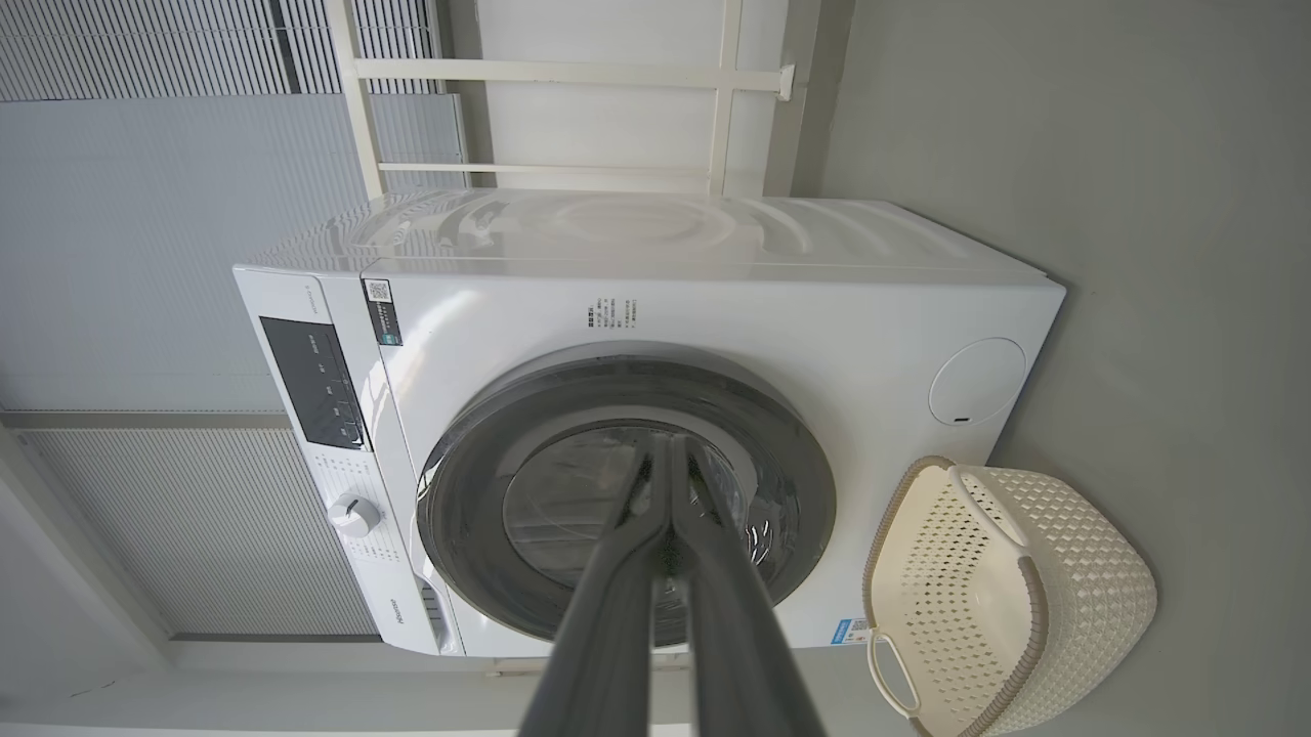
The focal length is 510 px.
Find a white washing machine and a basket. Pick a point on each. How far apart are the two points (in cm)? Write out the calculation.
White washing machine: at (503, 329), depth ≈ 44.9 cm
Basket: at (1053, 600), depth ≈ 33.9 cm
Offset in the image plane ≈ 45.3 cm
Depth offset = 44.9 − 33.9 = 11.0 cm
Straight-line distance = √(offset in the image plane² + depth offset²) = √(45.3² + 11.0²) = 46.6 cm
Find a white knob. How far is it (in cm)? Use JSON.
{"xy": [352, 513], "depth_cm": 53.8}
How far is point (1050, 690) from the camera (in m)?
0.369
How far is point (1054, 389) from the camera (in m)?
0.489
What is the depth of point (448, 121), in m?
1.047
